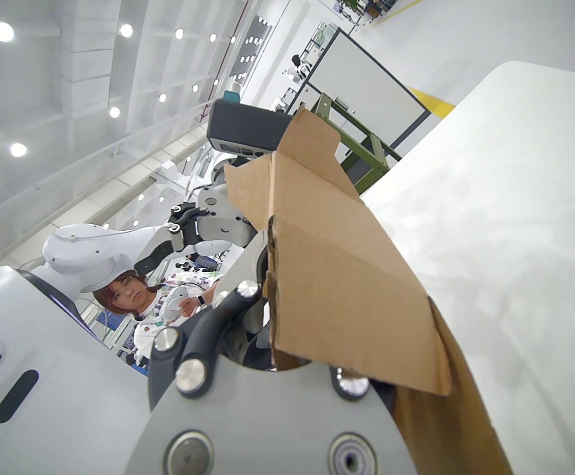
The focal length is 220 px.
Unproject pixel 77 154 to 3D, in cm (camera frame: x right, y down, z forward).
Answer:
(-390.9, -135.9, 381.8)

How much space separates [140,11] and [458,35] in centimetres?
476.8

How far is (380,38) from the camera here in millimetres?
2907

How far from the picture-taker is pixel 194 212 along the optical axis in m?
0.21

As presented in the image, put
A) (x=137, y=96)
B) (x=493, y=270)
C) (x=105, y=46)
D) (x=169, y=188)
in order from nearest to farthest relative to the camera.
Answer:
(x=493, y=270) → (x=105, y=46) → (x=137, y=96) → (x=169, y=188)

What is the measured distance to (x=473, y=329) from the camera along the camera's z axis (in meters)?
0.20

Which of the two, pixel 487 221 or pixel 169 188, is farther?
pixel 169 188

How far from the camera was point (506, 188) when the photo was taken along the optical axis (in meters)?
0.23

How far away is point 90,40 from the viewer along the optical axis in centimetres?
301.4

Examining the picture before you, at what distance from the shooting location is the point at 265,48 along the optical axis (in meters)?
5.33

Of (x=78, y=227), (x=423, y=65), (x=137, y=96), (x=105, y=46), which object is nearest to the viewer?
(x=78, y=227)

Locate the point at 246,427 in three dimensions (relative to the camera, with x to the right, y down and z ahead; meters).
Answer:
(-0.008, 0.048, 0.047)

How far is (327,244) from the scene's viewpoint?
0.270ft

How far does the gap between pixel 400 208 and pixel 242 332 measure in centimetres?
38.3

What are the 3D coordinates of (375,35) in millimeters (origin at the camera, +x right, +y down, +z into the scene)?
(1489, -3001, 3153)

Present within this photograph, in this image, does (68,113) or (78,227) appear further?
(68,113)

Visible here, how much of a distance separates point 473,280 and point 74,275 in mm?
634

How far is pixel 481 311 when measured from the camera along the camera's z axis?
0.661ft

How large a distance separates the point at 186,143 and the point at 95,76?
8.389 feet

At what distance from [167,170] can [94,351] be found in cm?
580.1

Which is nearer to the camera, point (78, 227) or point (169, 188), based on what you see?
point (78, 227)

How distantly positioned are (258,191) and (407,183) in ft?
1.16

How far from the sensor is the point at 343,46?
3.735ft
